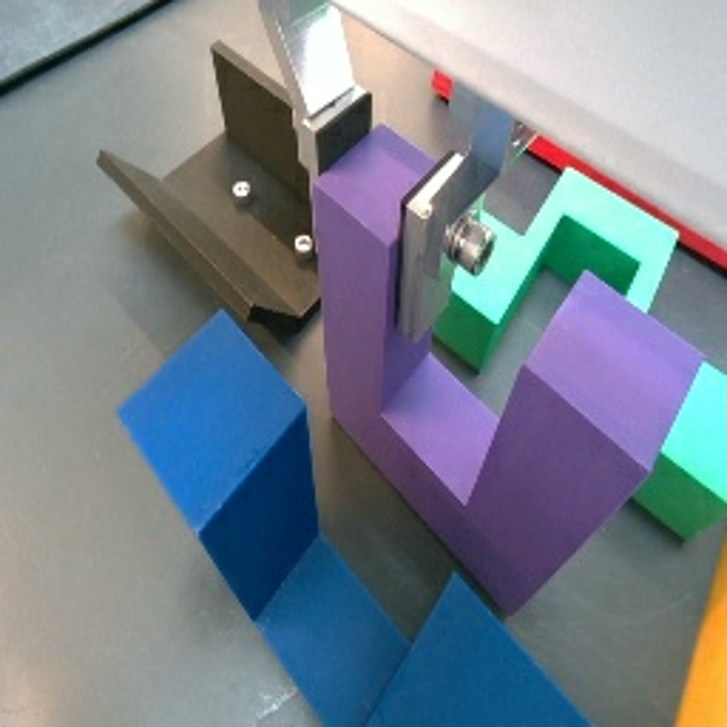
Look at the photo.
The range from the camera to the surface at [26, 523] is nineteen centimetres.
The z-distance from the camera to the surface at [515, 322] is twenty-four centimetres.
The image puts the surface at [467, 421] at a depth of seventeen centimetres.
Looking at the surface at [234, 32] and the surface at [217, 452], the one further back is the surface at [234, 32].
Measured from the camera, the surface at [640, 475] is nine centimetres away.
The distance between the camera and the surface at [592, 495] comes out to ten centimetres.
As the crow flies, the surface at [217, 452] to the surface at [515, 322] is eighteen centimetres.
